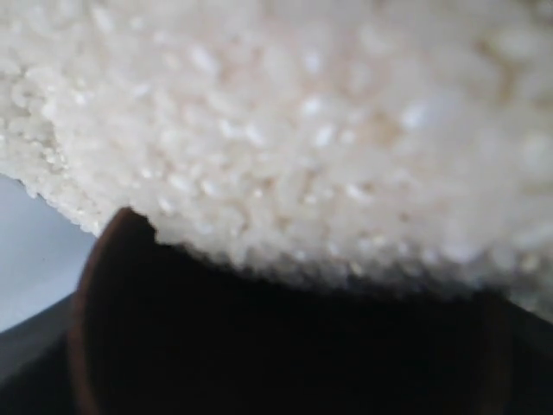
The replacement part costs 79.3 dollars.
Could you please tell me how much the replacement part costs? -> The replacement part costs 79.3 dollars.
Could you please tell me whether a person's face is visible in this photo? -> No, there is no person's face visible in this photo.
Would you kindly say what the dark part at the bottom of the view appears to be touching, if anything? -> It appears to be up against a whitish, grainy-textured mass, though it isn't clear exactly what that is.
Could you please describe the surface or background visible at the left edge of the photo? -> There is a plain, smooth, pale bluish-grey area at the left edge, though the wider setting can't be made out.
quick q: the spot @ (x=96, y=303) under 13 cm from the cam? Reply YES or NO. -> YES
How far off is pixel (x=90, y=309) from whoever took this picture (cm)? -> approx. 7.3 cm
